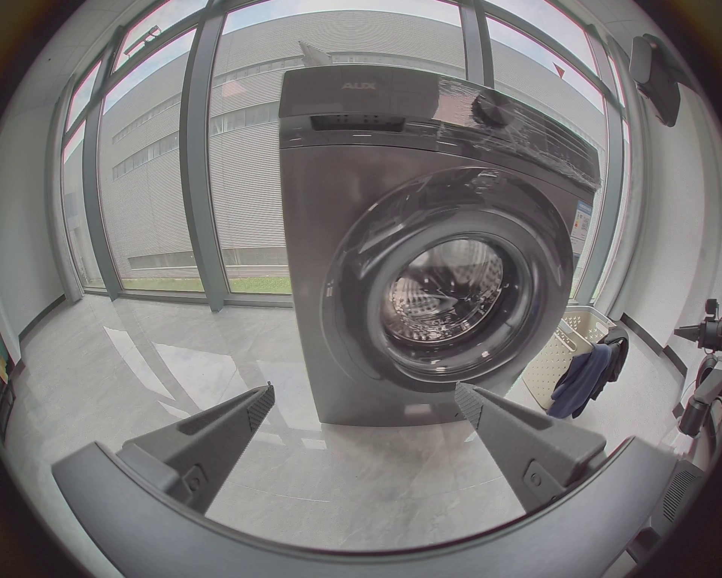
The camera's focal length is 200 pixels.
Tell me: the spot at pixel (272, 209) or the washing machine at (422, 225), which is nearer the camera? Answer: the washing machine at (422, 225)
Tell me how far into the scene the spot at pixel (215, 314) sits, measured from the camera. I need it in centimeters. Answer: 105.0 centimeters
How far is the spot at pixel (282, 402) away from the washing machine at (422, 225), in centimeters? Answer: 70.4 centimeters
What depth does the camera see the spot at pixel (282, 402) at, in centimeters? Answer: 60.8 centimeters
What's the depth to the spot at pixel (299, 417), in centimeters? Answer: 56.6 centimeters
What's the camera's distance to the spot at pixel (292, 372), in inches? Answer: 28.9 inches
